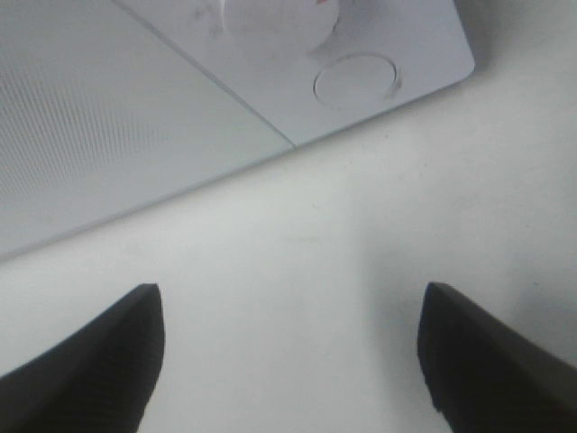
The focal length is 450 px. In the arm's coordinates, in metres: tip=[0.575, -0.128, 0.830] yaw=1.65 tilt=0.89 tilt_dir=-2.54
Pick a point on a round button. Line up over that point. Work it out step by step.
Round button: pixel (354, 76)
Spot straight below the gripper: (395, 340)
Error right in the image ≈ 0.009 m, ignoring height (the point only appears left of the landing spot because of the viewpoint)
Error up in the image ≈ 0.099 m
Image right, in the arm's axes = (cos(yaw), sin(yaw)) = (cos(1.65), sin(1.65)) = (-0.079, 0.997)
Image up, in the arm's axes = (-sin(yaw), cos(yaw)) = (-0.997, -0.079)
Move = error right · image right + error up · image up = 0.009 · (-0.079, 0.997) + 0.099 · (-0.997, -0.079) = (-0.099, 0.001) m
Goal = tip + move = (0.575, -0.128) + (-0.099, 0.001) = (0.476, -0.127) m
Length of the move = √((-0.099)² + 0.001²) = 0.099 m
Lined up before moving (within 0.02 m)? 0.099 ≥ 0.02, so no
